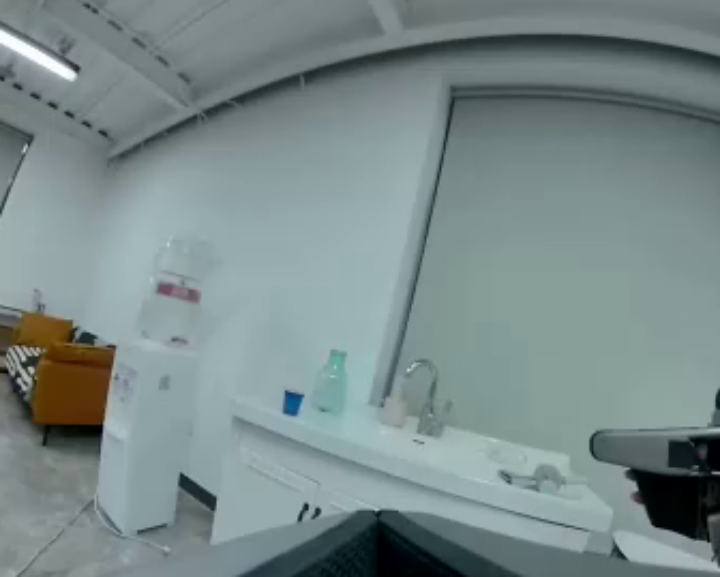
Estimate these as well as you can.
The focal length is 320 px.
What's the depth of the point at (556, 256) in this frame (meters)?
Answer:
1.240 m
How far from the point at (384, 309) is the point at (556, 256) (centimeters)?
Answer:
75.8 cm
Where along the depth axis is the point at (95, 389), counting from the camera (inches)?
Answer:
70.4 in
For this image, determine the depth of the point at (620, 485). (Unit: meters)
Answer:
0.837 m
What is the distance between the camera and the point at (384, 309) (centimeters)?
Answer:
133.3 cm
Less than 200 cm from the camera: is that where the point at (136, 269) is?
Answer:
no
